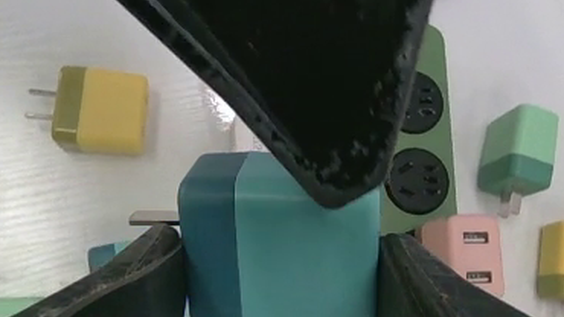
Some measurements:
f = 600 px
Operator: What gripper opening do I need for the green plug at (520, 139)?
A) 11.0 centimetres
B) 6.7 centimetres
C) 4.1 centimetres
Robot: C) 4.1 centimetres
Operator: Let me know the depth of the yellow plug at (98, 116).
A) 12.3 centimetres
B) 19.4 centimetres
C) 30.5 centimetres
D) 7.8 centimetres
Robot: C) 30.5 centimetres
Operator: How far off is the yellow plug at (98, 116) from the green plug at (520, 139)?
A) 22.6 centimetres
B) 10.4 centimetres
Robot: A) 22.6 centimetres
